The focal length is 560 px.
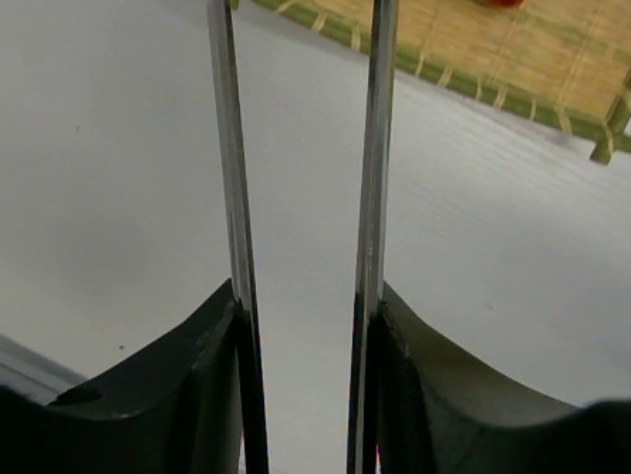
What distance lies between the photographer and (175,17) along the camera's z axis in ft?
0.930

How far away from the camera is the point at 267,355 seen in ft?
1.139

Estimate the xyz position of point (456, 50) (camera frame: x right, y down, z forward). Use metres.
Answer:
(0.071, -0.094, 0.277)

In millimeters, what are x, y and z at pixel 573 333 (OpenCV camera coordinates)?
(153, 57, 333)

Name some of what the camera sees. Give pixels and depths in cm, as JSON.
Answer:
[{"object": "woven mat", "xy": [552, 7], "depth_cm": 27.0}]

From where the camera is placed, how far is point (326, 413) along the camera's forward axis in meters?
0.360

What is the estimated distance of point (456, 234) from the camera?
316 mm

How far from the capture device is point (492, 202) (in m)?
0.309

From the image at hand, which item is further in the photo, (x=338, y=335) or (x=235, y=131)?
(x=338, y=335)

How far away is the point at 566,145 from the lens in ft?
0.976

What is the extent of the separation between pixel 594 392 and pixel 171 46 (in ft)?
1.054

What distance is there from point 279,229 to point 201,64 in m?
0.100

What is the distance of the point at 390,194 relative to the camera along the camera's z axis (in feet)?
1.016

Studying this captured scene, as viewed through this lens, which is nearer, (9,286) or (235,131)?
(235,131)

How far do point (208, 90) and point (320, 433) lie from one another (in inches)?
8.91

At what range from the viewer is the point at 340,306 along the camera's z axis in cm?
33.4

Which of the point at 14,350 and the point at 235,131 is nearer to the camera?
the point at 235,131

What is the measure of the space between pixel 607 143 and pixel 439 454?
0.825 feet
